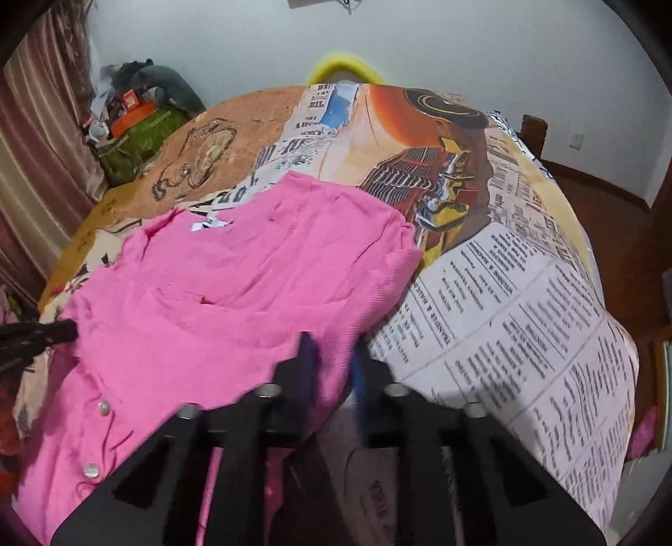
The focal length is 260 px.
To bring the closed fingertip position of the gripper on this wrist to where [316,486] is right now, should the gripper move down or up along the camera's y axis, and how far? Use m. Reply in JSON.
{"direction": "down", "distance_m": 0.051}

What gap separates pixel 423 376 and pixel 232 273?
0.128 metres

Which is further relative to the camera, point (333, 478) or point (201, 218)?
point (201, 218)

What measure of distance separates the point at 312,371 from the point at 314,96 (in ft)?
1.714

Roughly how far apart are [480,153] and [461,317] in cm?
28.1

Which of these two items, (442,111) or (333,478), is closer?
(333,478)

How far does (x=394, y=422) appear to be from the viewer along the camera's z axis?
0.067m

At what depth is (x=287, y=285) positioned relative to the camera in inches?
5.71

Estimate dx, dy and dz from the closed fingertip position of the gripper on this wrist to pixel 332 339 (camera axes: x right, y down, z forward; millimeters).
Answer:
(1, -9, -15)

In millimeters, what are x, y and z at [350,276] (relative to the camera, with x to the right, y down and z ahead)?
(12, -1, 134)

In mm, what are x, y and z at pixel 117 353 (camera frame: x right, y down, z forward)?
(-141, 50, 126)

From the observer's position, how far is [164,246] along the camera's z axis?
20.8 centimetres

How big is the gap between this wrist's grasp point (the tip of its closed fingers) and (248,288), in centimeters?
6.2

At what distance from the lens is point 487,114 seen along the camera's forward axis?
32.8cm

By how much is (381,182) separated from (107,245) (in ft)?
1.695

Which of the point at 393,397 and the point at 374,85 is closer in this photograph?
the point at 393,397

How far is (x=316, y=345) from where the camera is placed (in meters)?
0.113

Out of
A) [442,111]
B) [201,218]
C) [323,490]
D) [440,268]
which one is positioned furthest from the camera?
[442,111]

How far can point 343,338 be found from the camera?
0.113 meters

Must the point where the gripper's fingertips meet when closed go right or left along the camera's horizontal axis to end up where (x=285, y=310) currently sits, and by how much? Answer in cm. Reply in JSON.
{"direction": "left", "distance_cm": 2.3}

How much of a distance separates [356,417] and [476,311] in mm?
77

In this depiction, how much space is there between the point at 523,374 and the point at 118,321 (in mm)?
249

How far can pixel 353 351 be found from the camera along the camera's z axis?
106 millimetres

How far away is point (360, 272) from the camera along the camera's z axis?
13.4 centimetres

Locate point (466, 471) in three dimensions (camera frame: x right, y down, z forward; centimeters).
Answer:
(3.8, 5.3, 4.8)

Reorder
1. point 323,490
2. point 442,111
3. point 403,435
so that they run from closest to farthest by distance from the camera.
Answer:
point 403,435, point 323,490, point 442,111

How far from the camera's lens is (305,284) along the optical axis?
14.1 cm
